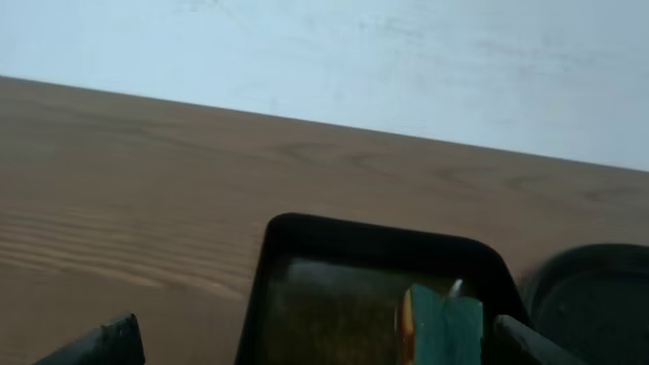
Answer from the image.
How far back from the lens is the surface at (271, 264)? about 13.3 inches
how far away is the surface at (157, 243) from the camera in this shot about 13.7 inches
How far does the camera sit from the surface at (644, 241)? about 18.8 inches
Judge whether the surface at (246, 294) lies more than 5 inches away from the camera. (Y/N) Y
